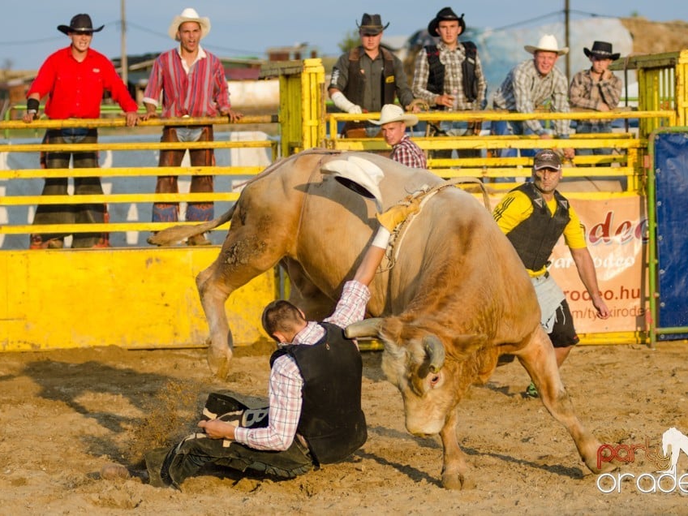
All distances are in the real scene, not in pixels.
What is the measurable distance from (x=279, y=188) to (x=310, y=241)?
47 centimetres

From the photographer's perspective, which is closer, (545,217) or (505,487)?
(505,487)

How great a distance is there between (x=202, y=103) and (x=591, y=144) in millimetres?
3708

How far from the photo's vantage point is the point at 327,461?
5450 mm

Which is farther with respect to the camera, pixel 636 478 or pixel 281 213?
pixel 281 213

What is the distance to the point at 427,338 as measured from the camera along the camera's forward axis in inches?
188

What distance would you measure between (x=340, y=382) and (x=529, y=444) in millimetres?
1677

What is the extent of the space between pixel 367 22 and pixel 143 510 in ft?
20.9

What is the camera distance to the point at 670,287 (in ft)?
31.5

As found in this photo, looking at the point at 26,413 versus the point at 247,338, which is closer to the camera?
the point at 26,413

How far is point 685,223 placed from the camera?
959 centimetres

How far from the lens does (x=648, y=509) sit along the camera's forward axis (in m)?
4.97

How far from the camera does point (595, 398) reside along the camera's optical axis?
25.0 ft

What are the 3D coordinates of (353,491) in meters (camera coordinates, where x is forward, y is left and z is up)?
(5.51, -0.05, -1.22)

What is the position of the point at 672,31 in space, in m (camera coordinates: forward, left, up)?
(33.55, -10.53, 7.26)

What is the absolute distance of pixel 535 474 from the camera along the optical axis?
18.9ft

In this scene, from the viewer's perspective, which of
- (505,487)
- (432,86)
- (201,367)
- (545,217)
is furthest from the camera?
(432,86)

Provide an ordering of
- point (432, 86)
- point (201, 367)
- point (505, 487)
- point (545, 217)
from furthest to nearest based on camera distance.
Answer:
point (432, 86) → point (201, 367) → point (545, 217) → point (505, 487)

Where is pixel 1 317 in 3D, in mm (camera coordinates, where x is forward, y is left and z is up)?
(9468, 3087, -537)

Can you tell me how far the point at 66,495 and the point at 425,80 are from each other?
6476 millimetres

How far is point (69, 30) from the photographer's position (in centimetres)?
1004

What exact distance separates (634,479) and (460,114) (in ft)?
15.1

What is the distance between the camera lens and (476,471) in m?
5.85
